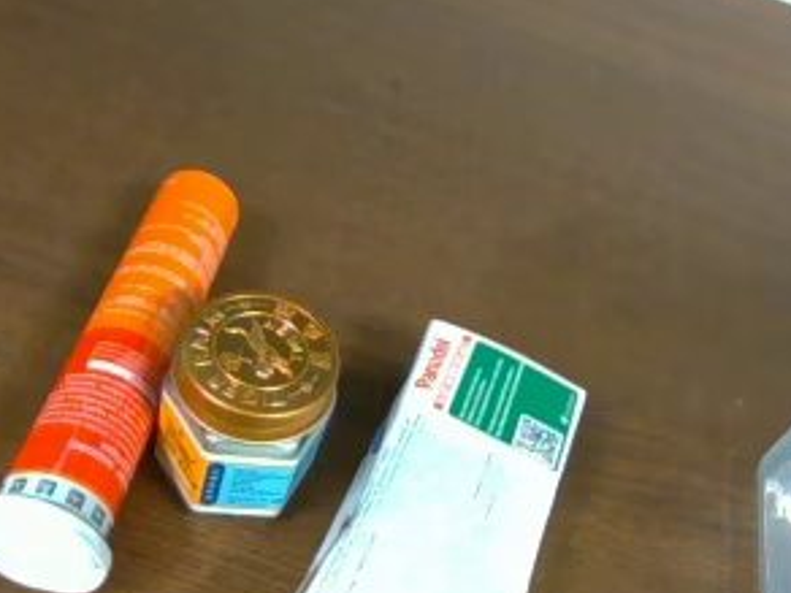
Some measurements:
Tell me how wide the gold-capped jar is. [centimetres] Reply in plain English.
Answer: About 4.0cm across.
So how far away from us is the gold-capped jar in this picture (centimetres)? Reply in plain English.
Answer: Close to 20.4cm.
Work out how long the gold-capped jar is. [centimetres] Reply in plain English.
Answer: It measures roughly 5.7cm.
